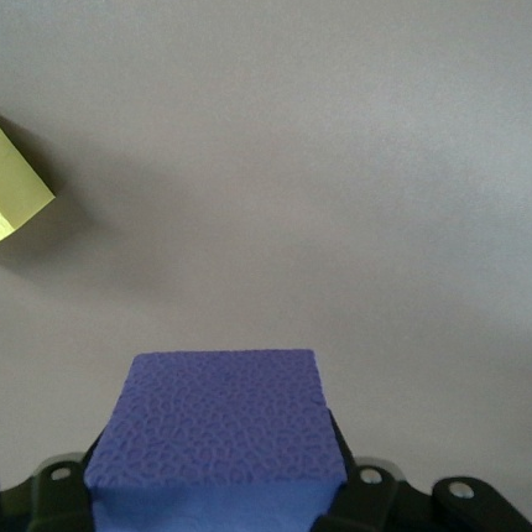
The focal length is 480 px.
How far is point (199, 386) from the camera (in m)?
0.135
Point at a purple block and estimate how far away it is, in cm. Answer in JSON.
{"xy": [217, 460], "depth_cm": 10.8}
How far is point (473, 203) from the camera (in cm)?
29.0
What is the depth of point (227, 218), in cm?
28.2
